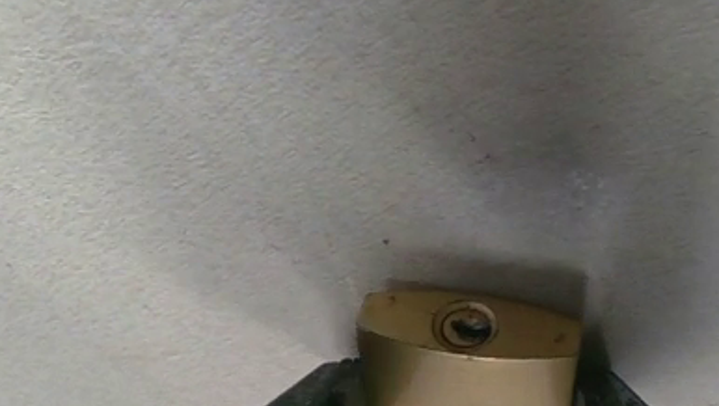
Query: quick check: the spot at pixel (x=215, y=276) or the spot at pixel (x=453, y=142) closer to cam?
Result: spot at pixel (x=453, y=142)
Query: Work out which of the spot at pixel (x=58, y=175) and the spot at pixel (x=693, y=257) is closer to the camera.
Result: spot at pixel (x=693, y=257)
Query: The spot at pixel (x=116, y=384) from the spot at pixel (x=58, y=175), distance? I need it in m. Just the number.
Result: 0.058
Query: Find the depth of the spot at pixel (x=21, y=127). I need it in m. Just the number.
Result: 0.136
